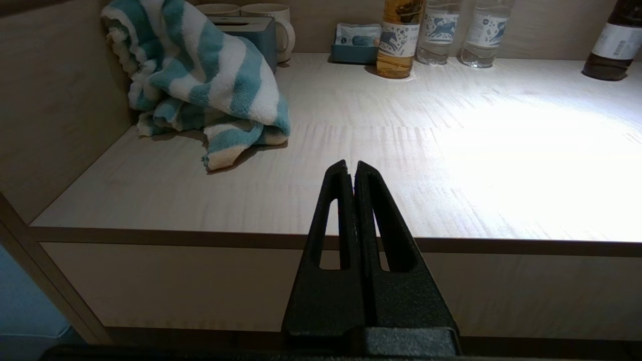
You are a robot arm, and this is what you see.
> Give an estimate of the distance between the cloth seen at (200, 84) and the spot at (252, 190). Roughly is fine. Say it as you would aloud.
six inches
> How far away does the spot at (558, 337) sit from the point where this was shot? Roughly is fine. Say it as you would aloud.
fourteen inches
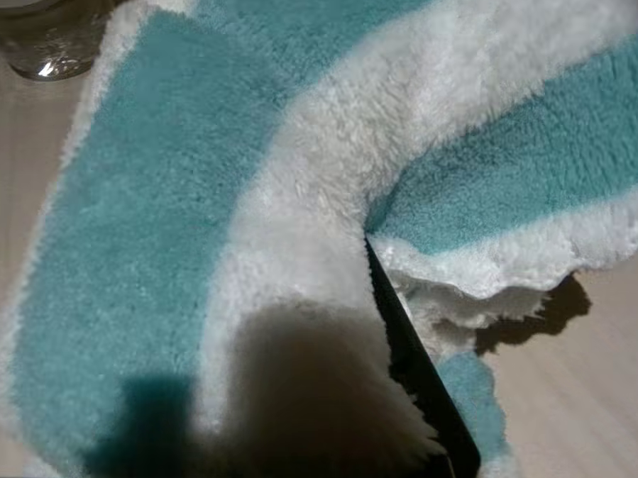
> Give an estimate of the distance between the spot at (587, 278) and the spot at (547, 420). Roughly is fine. Say it as you would aloud.
two inches
> How far away does the spot at (562, 306) sit from the point where this was shot? Roughly is fine. Say it as you would aloud.
six inches
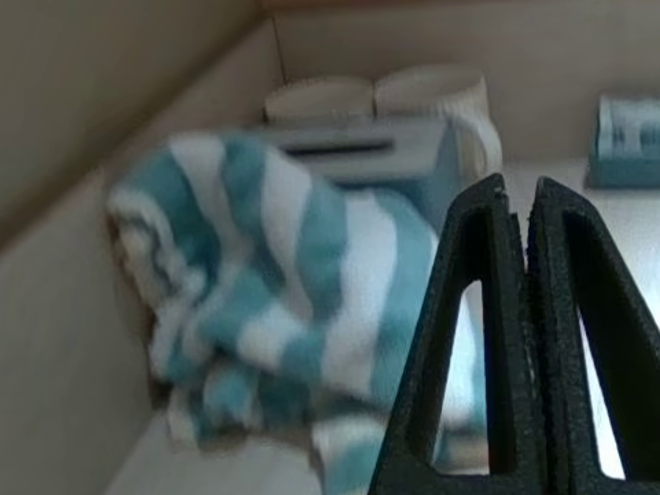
> Give an estimate of the distance between the spot at (190, 19) and the teal-and-white striped terry cloth seen at (270, 284). Roughly is fine. Say it as you would aloud.
nine inches
> How far away does the teal-and-white striped terry cloth seen at (270, 284) sit from the point where this was shot? Roughly is fine. Say it as you would aloud.
twenty inches
